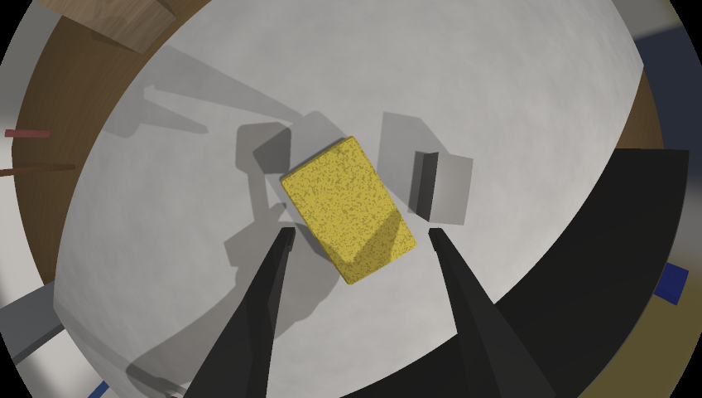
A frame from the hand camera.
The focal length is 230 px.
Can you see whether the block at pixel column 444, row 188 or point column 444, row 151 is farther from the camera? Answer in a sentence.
Of the block at pixel column 444, row 188 and point column 444, row 151, the one sitting further away is point column 444, row 151.
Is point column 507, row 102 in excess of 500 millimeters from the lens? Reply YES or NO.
NO.
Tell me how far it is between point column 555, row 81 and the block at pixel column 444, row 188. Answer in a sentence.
The estimated distance from the block at pixel column 444, row 188 to point column 555, row 81 is 250 millimeters.
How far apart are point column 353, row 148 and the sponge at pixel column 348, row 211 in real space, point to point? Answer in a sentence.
The real-world distance between point column 353, row 148 and the sponge at pixel column 348, row 211 is approximately 48 millimeters.
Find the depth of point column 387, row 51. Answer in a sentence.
In camera coordinates, point column 387, row 51 has a depth of 190 millimeters.
